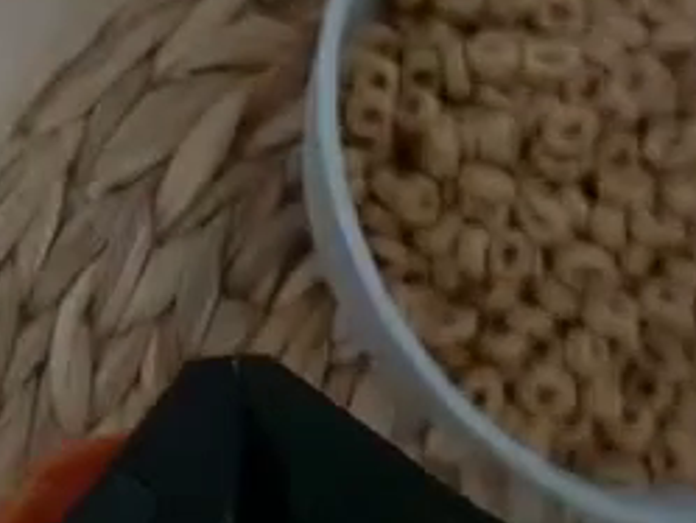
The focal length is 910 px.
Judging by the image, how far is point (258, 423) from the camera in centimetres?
8.6

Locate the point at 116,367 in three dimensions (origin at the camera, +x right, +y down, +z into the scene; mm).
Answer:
(-56, 26, 211)

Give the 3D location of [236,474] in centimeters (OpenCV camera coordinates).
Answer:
(-0.9, 1.8, 7.5)

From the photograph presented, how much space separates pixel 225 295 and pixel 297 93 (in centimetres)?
5.8

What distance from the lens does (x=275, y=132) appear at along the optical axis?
236 millimetres

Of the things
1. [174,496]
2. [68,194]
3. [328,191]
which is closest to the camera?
[174,496]

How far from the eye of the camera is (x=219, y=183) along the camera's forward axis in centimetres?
23.0

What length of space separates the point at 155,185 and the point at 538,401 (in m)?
0.102

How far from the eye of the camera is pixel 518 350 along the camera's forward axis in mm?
192

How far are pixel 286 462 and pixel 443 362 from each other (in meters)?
0.116

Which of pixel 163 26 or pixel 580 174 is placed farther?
pixel 163 26

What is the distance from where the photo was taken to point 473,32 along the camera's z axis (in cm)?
20.1

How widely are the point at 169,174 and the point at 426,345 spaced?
0.260 feet

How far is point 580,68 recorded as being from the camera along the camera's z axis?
0.641 ft

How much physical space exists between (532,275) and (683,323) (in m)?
0.032

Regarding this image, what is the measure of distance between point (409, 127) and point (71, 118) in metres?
0.086

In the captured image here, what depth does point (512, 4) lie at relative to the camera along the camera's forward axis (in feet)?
0.649

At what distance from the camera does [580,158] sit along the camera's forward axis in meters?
0.192

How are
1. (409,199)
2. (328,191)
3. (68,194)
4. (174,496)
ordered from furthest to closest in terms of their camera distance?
1. (68,194)
2. (409,199)
3. (328,191)
4. (174,496)

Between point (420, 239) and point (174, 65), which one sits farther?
point (174, 65)

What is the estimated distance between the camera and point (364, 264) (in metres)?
0.160

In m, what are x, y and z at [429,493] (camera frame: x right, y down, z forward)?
(0.006, 0.018, 0.073)

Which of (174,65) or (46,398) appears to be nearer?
(46,398)
